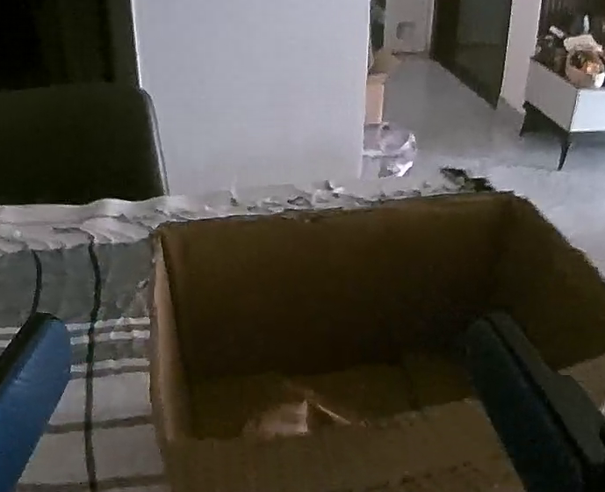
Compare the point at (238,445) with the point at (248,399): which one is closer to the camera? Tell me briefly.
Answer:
I'd say the point at (238,445).
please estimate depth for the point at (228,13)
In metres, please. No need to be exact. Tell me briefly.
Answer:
I'd estimate 1.2 metres.
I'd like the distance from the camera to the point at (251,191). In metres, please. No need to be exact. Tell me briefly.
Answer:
0.6 metres or so.
